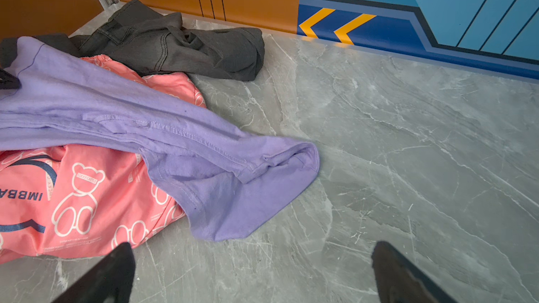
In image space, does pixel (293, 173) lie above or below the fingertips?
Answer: Above
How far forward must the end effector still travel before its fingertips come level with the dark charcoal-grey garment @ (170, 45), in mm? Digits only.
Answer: 388
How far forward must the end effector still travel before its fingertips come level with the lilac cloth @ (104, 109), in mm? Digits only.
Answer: 211
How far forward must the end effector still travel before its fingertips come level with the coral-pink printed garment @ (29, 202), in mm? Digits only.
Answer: 127
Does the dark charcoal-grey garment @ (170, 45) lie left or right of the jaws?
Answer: left
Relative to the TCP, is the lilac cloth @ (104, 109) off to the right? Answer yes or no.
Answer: No
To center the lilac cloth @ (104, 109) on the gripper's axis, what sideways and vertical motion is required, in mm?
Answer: left: 181; down: 40
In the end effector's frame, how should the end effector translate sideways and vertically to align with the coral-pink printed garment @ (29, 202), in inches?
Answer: left: 9.1; down: 4.0
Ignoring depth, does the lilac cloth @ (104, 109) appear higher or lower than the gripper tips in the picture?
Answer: Higher
